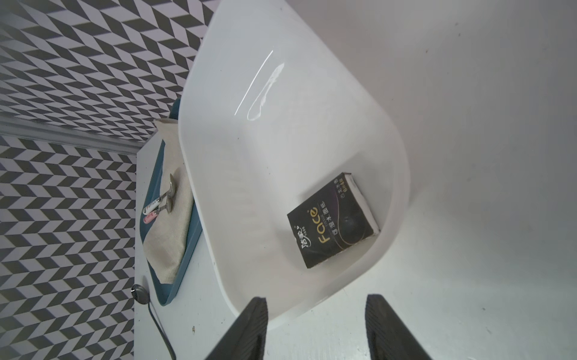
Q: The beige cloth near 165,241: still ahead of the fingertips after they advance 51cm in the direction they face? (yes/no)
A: no
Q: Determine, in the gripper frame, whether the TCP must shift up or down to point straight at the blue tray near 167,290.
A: down
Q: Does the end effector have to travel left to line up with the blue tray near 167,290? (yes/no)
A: yes
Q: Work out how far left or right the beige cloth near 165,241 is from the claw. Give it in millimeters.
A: left by 238mm
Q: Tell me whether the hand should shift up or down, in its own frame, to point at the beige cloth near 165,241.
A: down
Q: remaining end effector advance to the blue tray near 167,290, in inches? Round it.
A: 7in
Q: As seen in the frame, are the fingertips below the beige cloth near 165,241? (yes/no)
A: yes
